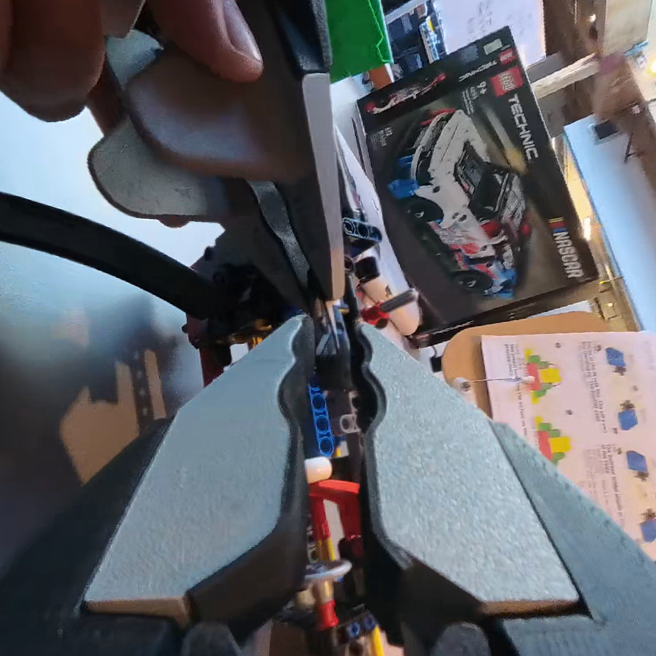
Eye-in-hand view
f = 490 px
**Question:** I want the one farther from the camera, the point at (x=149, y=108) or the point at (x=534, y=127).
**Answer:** That's the point at (x=534, y=127).

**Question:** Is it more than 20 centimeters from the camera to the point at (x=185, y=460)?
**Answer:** Nope

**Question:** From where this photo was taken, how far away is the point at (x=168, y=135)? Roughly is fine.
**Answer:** It's about 12 centimeters away.

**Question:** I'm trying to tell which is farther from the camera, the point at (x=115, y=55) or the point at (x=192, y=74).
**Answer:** I think the point at (x=115, y=55).

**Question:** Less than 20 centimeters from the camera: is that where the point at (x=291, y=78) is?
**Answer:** Yep

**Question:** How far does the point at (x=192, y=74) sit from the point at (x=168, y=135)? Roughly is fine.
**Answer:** It's about 2 centimeters.

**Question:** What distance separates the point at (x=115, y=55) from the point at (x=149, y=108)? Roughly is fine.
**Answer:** The distance is about 5 centimeters.

